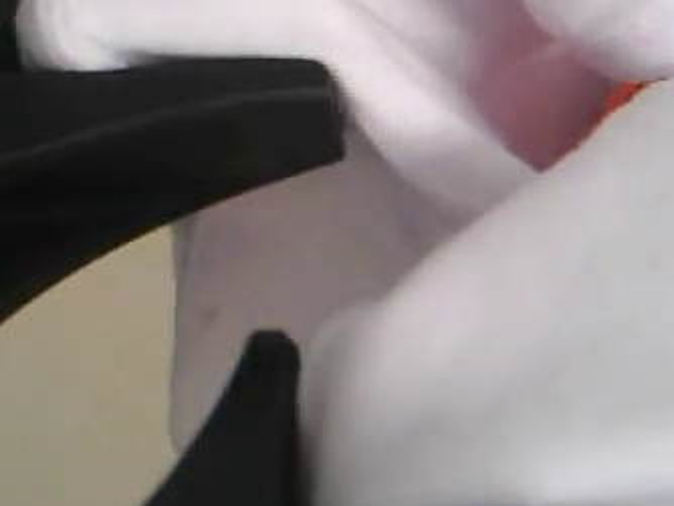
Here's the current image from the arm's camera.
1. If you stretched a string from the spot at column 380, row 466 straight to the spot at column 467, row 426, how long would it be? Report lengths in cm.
0.8
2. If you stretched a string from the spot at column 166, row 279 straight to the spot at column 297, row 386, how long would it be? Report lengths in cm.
66.1
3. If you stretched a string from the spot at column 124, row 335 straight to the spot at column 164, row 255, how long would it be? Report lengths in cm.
6.7
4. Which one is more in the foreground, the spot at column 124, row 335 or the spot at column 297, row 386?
spot at column 297, row 386
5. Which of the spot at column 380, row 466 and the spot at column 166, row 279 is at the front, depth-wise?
spot at column 380, row 466
